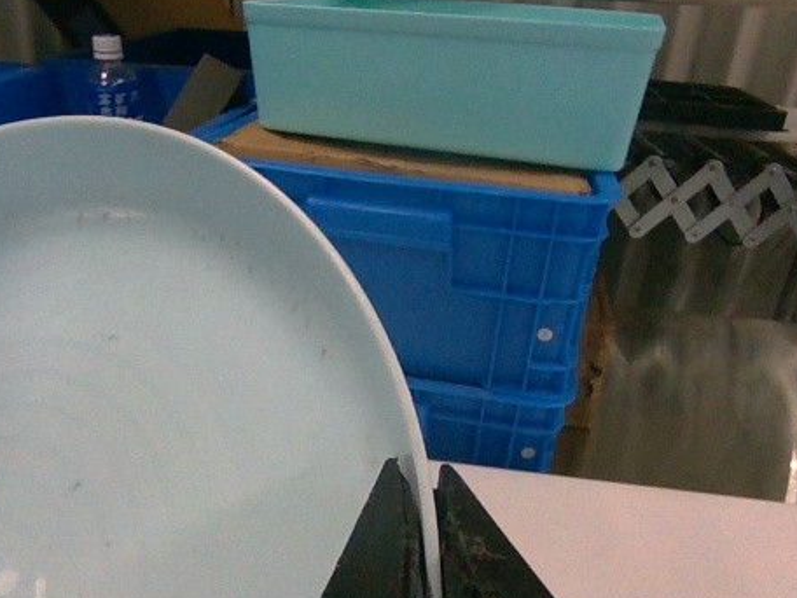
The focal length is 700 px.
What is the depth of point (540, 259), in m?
0.489
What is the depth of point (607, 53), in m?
0.482
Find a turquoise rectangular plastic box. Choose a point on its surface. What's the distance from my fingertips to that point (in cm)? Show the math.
Where the fingertips would meet: at (412, 484), depth ~ 10.1 cm
Turquoise rectangular plastic box: at (464, 76), depth ~ 51.8 cm
Forward = object depth - fingertip depth = 51.8 - 10.1 = 41.7 cm
Right of the fingertips ~ 7.5 cm
Down from the fingertips ~ -20.8 cm
Distance = sqrt(forward**2 + right**2 + down**2) = sqrt(41.7**2 + 7.5**2 + (-20.8)**2) = 47.2 cm
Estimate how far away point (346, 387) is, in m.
0.110
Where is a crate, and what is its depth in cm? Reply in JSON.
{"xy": [474, 425], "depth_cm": 55.7}
